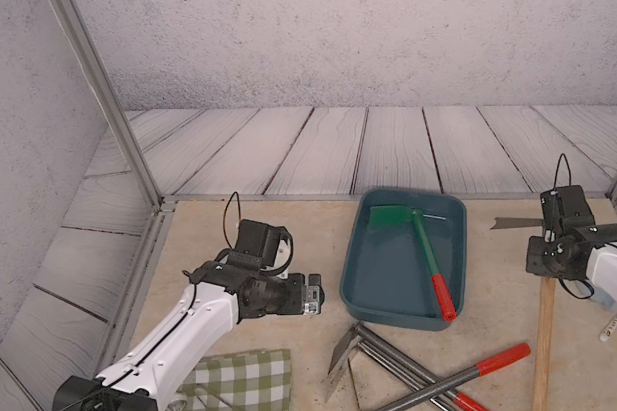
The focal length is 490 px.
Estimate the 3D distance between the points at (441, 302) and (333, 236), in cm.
33.8
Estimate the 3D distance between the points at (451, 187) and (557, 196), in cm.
53.5
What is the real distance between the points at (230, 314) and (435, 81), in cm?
68.8
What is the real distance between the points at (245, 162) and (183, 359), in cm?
75.9
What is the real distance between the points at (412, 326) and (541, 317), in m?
0.251
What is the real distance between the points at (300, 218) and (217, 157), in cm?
24.8
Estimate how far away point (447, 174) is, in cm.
122.8
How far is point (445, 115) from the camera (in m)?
1.098
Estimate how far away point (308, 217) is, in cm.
120.5
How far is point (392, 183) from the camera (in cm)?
125.1
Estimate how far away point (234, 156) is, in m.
1.182
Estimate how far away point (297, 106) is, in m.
1.080
